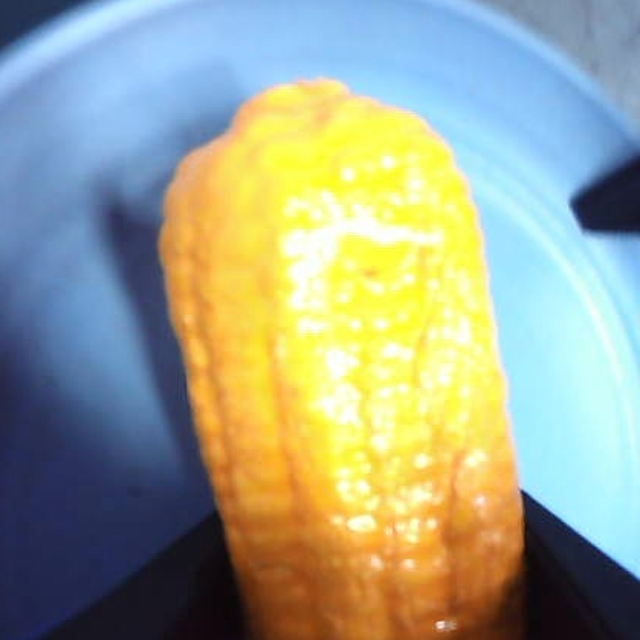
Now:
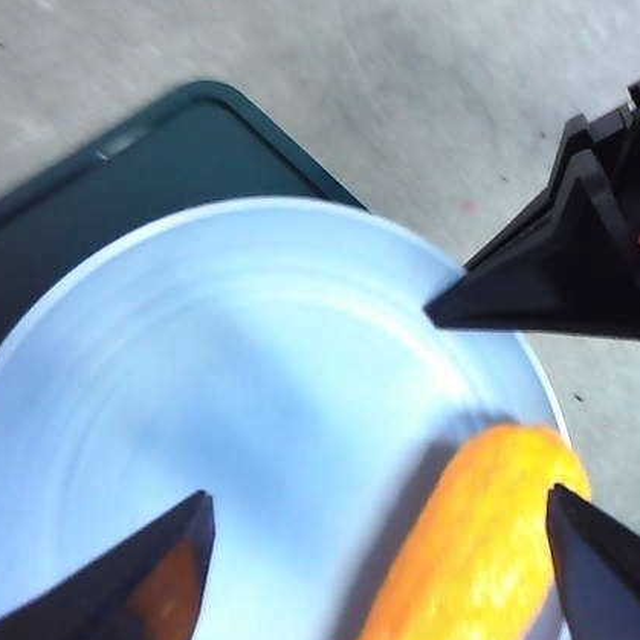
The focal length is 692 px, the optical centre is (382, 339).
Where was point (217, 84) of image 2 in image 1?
out of view
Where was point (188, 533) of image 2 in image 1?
on the gripper
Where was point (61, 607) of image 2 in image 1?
on the gripper
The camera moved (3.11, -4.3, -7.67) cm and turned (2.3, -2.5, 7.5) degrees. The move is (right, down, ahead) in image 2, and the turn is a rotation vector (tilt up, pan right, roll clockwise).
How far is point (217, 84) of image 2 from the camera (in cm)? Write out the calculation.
Same point in image 1: out of view, so can't triangulate
Depth ≈ 40.6 cm
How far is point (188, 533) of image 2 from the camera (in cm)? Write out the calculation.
Same point in image 1: it moves with the camera, so can't triangulate
Depth ≈ 10.7 cm
